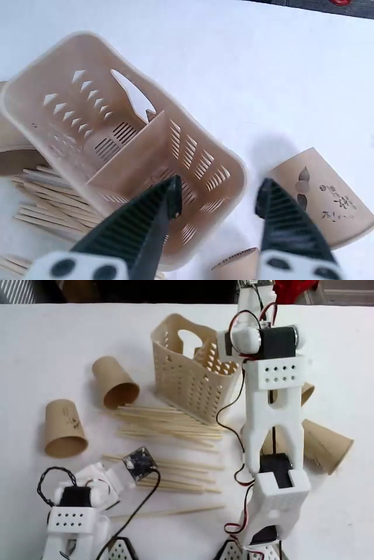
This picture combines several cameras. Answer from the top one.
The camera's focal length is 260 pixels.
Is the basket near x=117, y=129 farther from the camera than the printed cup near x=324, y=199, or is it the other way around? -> The basket.
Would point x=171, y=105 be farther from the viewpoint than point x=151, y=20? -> No.
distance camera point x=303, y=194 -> 25.0 cm.
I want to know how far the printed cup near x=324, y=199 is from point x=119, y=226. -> 20.8 cm.
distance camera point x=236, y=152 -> 31.2 cm.
